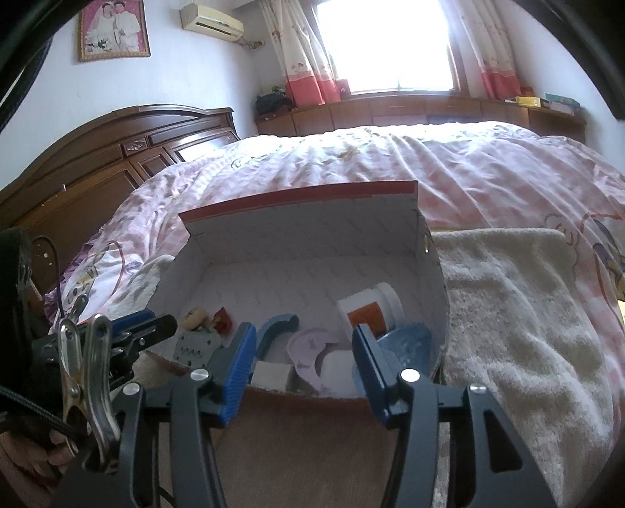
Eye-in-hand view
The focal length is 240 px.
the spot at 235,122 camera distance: 1800 mm.
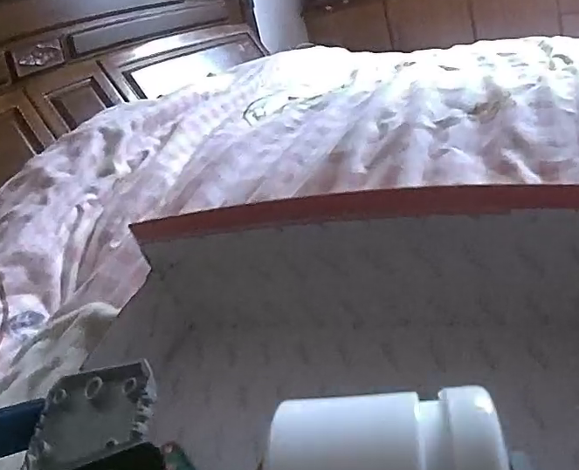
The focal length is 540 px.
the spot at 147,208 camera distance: 687 mm.
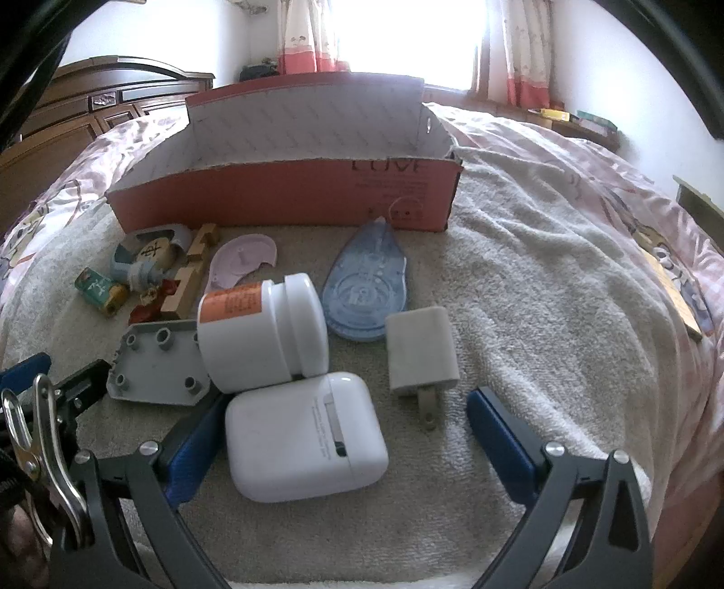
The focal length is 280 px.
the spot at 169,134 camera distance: 521 mm.
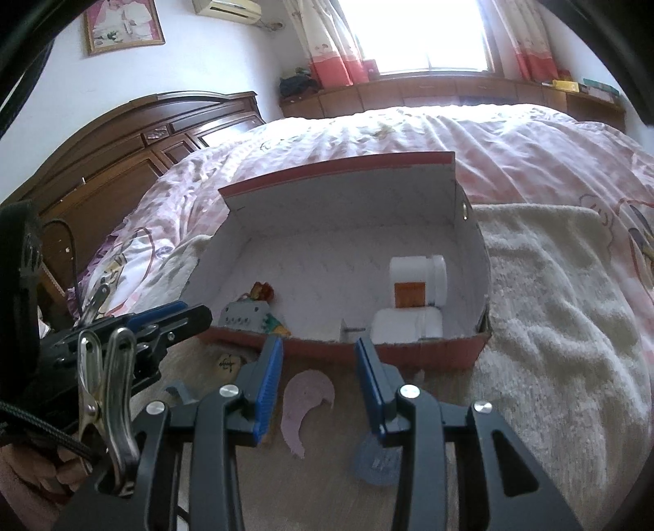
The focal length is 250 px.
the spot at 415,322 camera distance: 168 mm.
